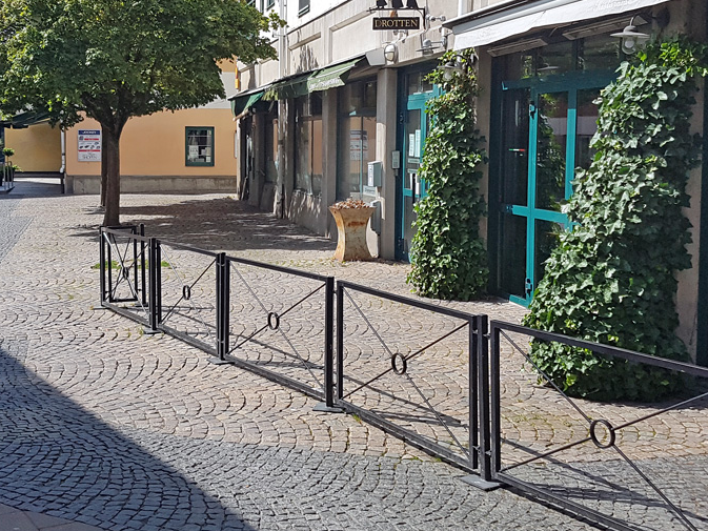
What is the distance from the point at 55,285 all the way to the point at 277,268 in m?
6.14

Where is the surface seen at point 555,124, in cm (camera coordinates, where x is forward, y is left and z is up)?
(1052, -188, 132)

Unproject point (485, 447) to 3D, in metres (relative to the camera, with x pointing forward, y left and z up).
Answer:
(5.71, -0.67, -0.93)

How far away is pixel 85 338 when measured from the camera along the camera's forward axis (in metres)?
9.78

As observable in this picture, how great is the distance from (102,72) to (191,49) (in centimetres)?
175

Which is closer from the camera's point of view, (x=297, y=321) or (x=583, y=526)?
(x=583, y=526)

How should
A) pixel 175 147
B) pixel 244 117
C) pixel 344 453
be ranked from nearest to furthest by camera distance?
pixel 344 453, pixel 244 117, pixel 175 147

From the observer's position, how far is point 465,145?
11.6 m

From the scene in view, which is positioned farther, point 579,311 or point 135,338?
point 135,338

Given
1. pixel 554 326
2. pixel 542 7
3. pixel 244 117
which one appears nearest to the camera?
pixel 554 326

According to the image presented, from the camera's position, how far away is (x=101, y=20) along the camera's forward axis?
749 inches

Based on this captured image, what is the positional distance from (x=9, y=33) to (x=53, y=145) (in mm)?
43770

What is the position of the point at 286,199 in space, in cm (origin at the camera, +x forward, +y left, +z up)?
(2397, 146, 144)

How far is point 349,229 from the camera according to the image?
599 inches

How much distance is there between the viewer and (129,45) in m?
19.0

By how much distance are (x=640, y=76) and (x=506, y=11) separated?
2885mm

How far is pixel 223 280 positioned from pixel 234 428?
2203 mm

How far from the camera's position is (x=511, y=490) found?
5.64 m

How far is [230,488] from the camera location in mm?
5608

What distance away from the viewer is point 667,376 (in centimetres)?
717

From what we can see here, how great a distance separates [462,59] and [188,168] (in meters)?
27.3

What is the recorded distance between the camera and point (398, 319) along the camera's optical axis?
6685mm

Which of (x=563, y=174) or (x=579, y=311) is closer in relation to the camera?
(x=579, y=311)
